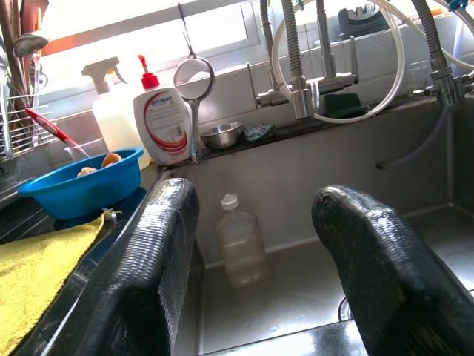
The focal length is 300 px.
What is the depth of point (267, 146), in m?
0.543
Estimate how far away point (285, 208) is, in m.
0.582
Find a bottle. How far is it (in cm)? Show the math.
Location: (242, 250)
Edge pixels: (221, 243), (259, 234)
Size in the image = sqrt((259 - 221)^2 + (243 - 234)^2) = 39 px
Actual size ≈ 7.2 cm
Distance from the camera = focal length * actual size / size in the image = 300 * 7.2 / 39 = 55.4 cm
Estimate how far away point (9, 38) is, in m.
0.445
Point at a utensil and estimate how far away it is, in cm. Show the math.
Location: (223, 136)
Edge pixels: (204, 142), (242, 130)
Size in the image = sqrt((242 - 204)^2 + (142 - 130)^2) = 40 px
Actual size ≈ 7.5 cm
Distance from the camera = focal length * actual size / size in the image = 300 * 7.5 / 40 = 56.2 cm
